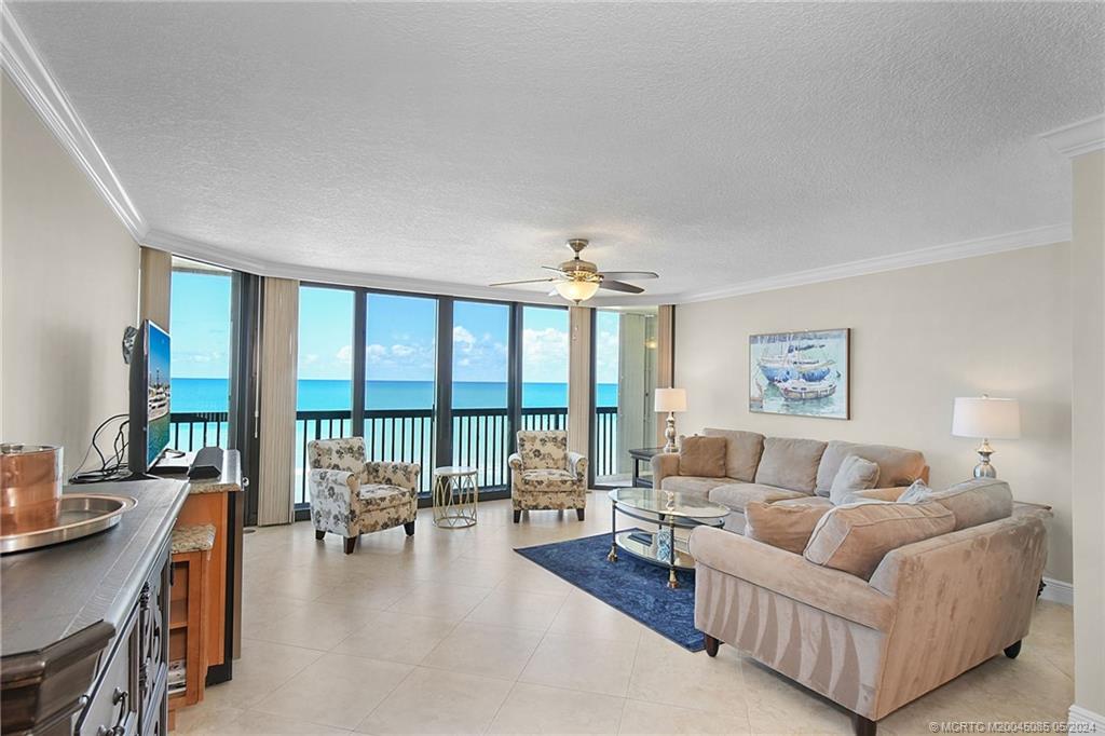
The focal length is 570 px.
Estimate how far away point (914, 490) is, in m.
2.997
